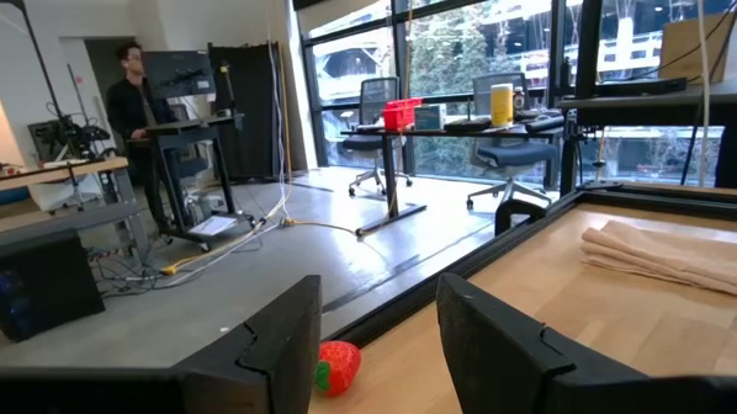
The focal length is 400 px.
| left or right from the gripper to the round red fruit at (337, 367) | Left. |
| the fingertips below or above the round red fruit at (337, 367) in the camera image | Above. |
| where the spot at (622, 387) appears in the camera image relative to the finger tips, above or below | Below. |
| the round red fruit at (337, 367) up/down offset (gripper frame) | Down by 17cm. |
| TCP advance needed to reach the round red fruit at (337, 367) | 17cm. |
